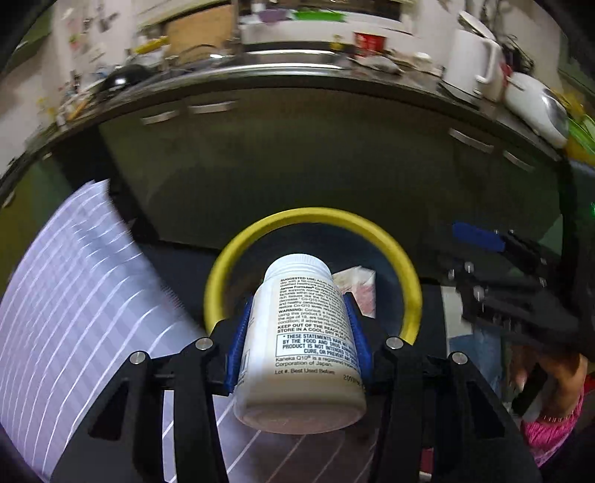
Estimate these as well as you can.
Depth of point <219, 209> from the viewer in millimeters?
Answer:
767
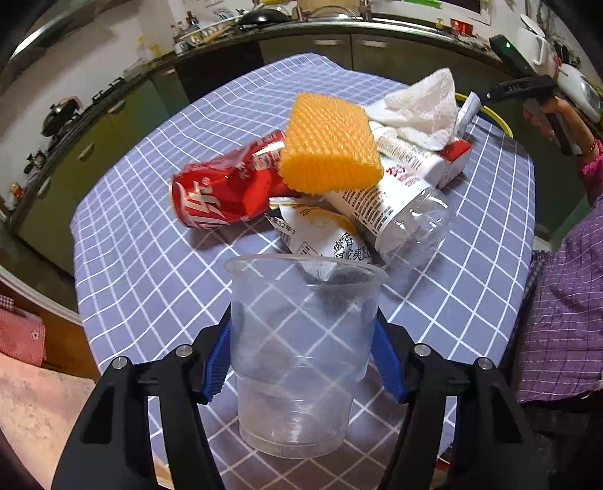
Depth of point <471, 277> from the viewer in millimeters?
Answer:
151
